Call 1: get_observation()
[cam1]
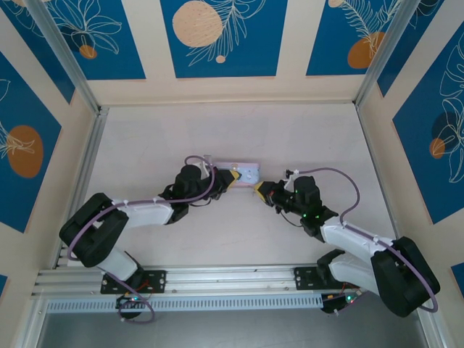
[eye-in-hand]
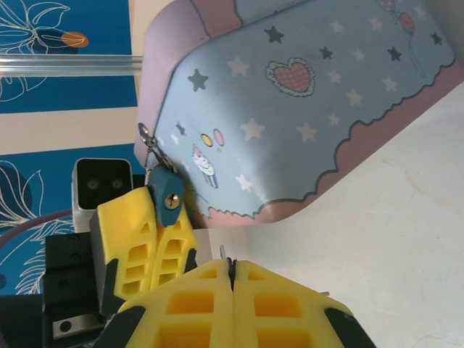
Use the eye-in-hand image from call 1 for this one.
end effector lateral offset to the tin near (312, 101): Right 1 inch.
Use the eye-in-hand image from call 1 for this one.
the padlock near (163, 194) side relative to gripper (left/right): Left.
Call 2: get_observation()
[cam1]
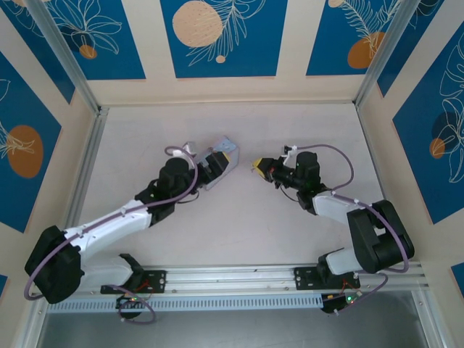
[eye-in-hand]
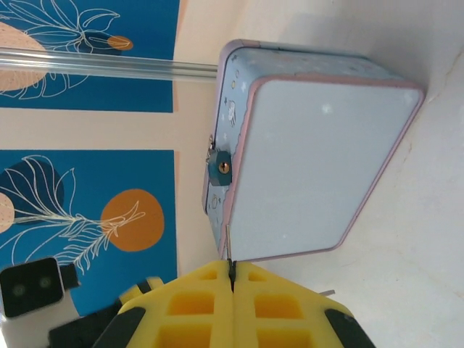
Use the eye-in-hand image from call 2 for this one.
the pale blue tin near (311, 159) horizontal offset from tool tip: Right 2 inches.
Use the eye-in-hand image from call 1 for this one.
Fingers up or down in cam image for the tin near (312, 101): Up.
